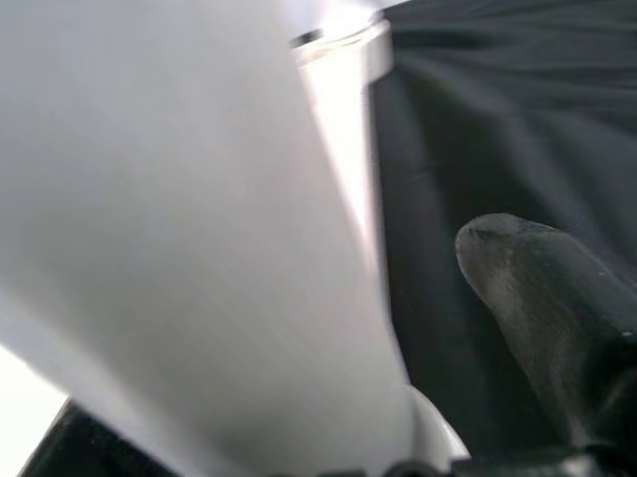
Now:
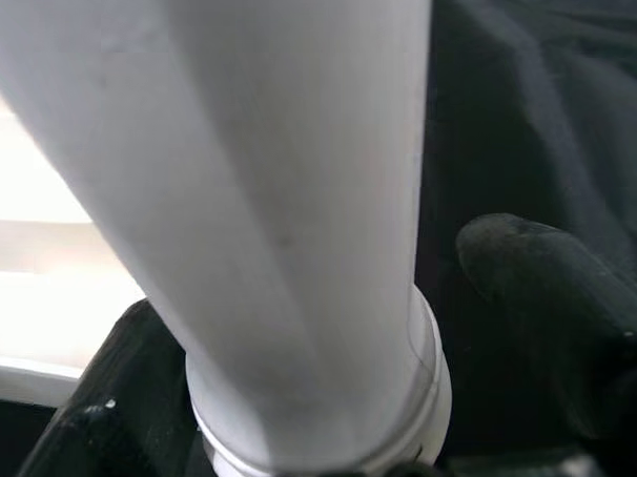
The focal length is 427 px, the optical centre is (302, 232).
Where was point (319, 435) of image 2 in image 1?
out of view
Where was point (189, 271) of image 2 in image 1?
out of view
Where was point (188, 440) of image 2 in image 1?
on the gripper
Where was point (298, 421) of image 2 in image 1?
out of view
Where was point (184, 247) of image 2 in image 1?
out of view
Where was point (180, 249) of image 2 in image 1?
out of view
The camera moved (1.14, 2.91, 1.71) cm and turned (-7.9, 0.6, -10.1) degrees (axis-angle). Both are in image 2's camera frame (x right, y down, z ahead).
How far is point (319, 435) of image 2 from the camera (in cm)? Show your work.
In image 1: out of view, so can't triangulate
Depth by eye ≈ 6.3 cm
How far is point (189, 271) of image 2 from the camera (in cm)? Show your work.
In image 1: out of view, so can't triangulate
Depth by eye ≈ 5.3 cm
